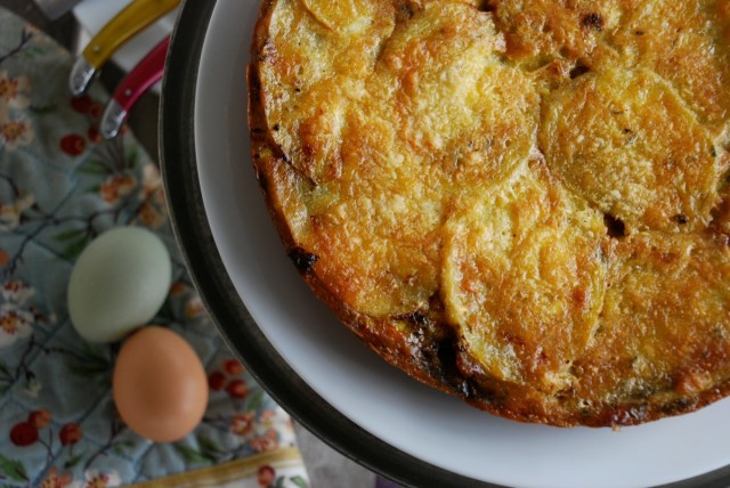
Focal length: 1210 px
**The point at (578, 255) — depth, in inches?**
About 17.8 in.

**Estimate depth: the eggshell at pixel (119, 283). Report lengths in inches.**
About 22.0 in.

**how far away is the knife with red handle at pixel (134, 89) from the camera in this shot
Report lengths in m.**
Its depth is about 0.571 m.

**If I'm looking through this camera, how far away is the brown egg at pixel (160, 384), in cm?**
It's roughly 55.8 cm from the lens.

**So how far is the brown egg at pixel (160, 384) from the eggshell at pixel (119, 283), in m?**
Straight line: 0.050 m.

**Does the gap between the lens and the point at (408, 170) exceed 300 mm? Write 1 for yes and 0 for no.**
1

